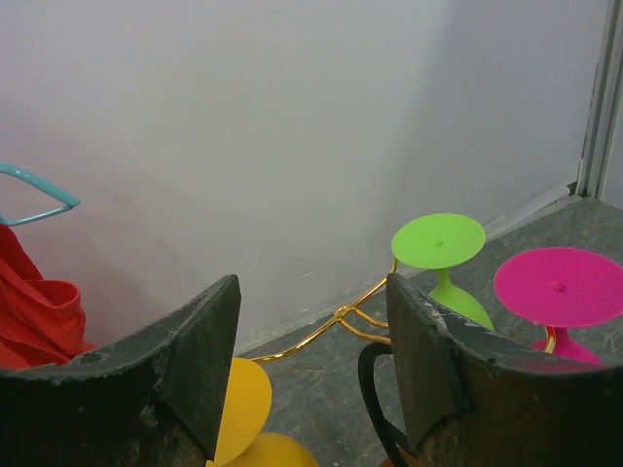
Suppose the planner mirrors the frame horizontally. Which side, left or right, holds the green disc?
left
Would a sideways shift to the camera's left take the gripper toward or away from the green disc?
away from
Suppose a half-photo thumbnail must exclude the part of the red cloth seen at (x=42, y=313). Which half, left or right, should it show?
right
